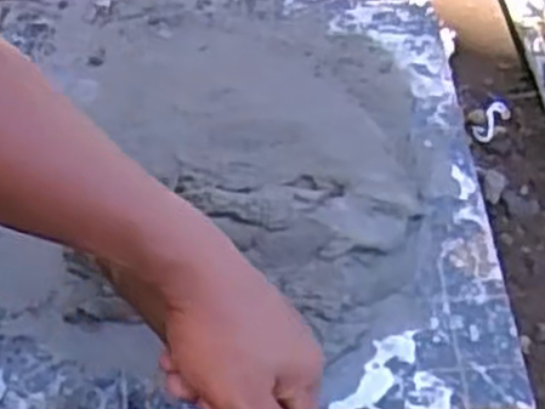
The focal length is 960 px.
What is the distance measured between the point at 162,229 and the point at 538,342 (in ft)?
1.066

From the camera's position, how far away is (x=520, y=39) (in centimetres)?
83.0

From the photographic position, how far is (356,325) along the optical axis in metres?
0.671

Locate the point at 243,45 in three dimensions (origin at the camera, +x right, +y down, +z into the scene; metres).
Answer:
(-0.027, -0.143, 0.851)

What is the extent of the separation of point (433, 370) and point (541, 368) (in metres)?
0.074

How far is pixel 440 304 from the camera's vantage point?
692mm

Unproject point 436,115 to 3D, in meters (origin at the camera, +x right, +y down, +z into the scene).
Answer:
(0.134, -0.075, 0.802)

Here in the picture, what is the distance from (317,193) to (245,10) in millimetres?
267

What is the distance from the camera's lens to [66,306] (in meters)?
0.689

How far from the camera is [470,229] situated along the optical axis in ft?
2.400

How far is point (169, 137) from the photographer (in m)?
0.793

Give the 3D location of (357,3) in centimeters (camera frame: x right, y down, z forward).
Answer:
(7.8, -18.9, 89.1)

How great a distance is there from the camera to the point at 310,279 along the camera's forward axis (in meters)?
0.658

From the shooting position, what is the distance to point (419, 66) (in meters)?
0.836

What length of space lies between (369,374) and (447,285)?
0.090 meters

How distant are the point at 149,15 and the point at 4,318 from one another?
328 mm

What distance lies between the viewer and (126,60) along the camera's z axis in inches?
33.27
